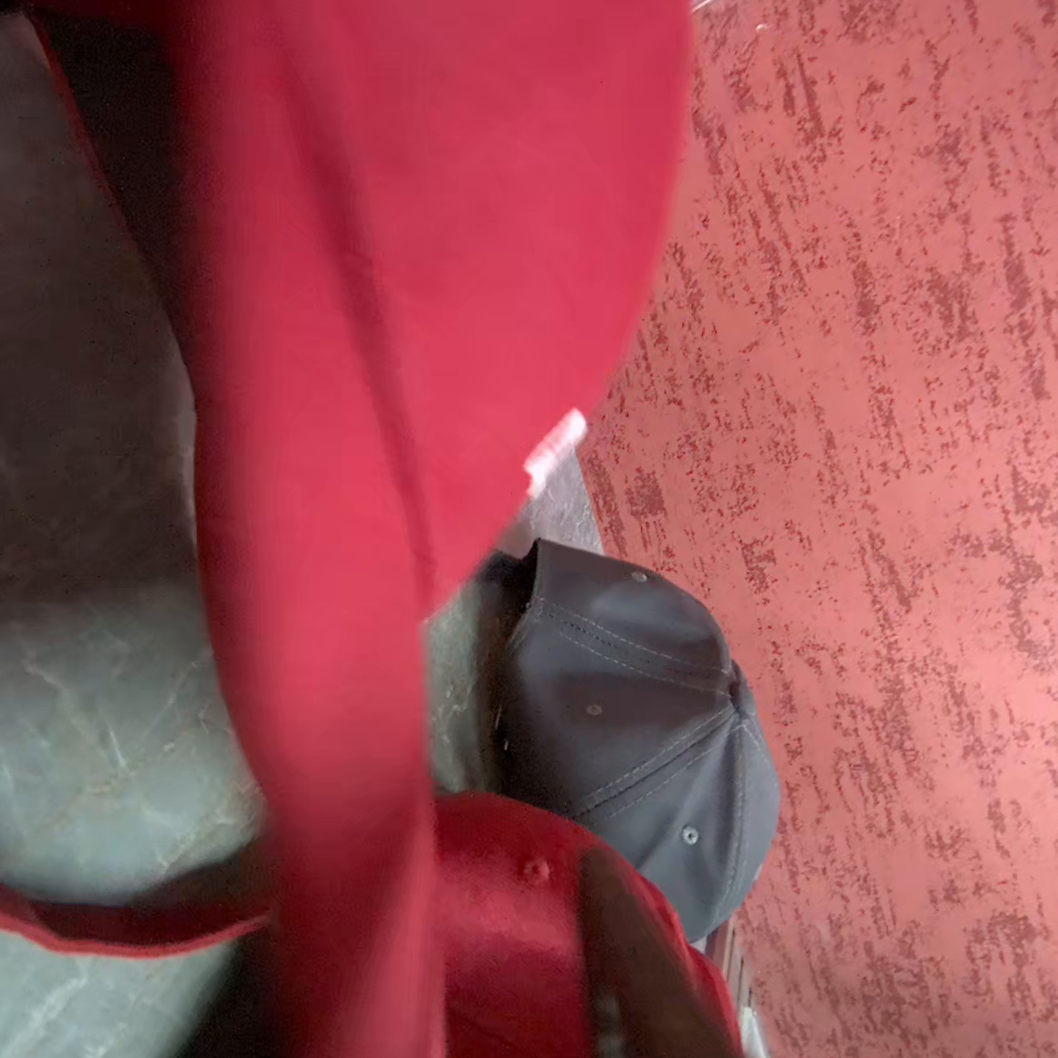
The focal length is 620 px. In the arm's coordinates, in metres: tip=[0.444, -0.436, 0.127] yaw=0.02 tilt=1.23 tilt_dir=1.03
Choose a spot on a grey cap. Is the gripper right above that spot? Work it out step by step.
Grey cap: at (634, 711)
Where the gripper would land: (85, 873)
Offset right in the image ≈ 0.193 m
Offset up in the image ≈ 0.058 m
Image right, in the arm's axes = (cos(yaw), sin(yaw)) = (cos(0.02), sin(0.02)) = (1.000, 0.020)
Image up, in the arm's axes = (-sin(yaw), cos(yaw)) = (-0.020, 1.000)
Move = offset right * image right + offset up * image up = 0.193 * (1.000, 0.020) + 0.058 * (-0.020, 1.000) = (0.192, 0.062) m
Target = tip + move = (0.444, -0.436) + (0.192, 0.062) = (0.636, -0.374) m
Distance to move = sqrt(0.192^2 + 0.062^2) = 0.202 m
Lined up (within 0.02 m)? 0.202 >= 0.02, so no
